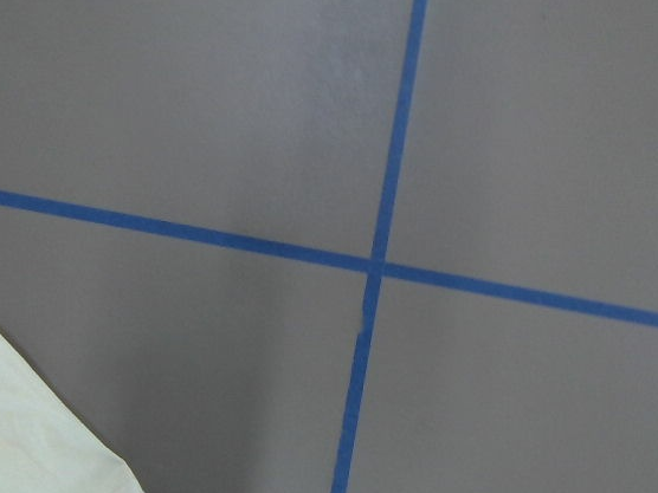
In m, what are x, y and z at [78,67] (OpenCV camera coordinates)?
(-0.175, -0.125, 0.384)

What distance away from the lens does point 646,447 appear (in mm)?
362

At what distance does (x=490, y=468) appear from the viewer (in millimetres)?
354

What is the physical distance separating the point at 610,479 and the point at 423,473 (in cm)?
12.4

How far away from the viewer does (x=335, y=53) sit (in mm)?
395

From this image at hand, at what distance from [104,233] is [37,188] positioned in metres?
0.06

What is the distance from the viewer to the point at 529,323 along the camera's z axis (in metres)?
0.37

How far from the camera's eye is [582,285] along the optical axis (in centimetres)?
37.7

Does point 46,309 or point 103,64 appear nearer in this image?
point 46,309

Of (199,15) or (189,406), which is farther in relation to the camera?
(199,15)

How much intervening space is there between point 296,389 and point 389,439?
0.226ft

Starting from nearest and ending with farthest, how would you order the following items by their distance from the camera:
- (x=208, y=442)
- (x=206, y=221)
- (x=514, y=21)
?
(x=208, y=442), (x=206, y=221), (x=514, y=21)

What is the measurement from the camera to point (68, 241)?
364 mm

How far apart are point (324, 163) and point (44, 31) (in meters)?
0.22

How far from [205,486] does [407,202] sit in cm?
22.9

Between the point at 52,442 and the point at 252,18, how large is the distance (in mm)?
317

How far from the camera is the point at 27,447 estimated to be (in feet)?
1.12

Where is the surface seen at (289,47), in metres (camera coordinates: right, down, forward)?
(-0.028, -0.142, 0.394)

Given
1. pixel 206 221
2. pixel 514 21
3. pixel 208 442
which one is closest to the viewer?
pixel 208 442

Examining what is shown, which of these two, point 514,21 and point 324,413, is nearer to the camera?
point 324,413

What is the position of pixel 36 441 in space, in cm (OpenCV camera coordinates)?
(-18.5, 12.4, 34.1)

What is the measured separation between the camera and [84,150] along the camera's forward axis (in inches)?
14.75

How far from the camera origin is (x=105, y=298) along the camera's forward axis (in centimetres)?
36.0
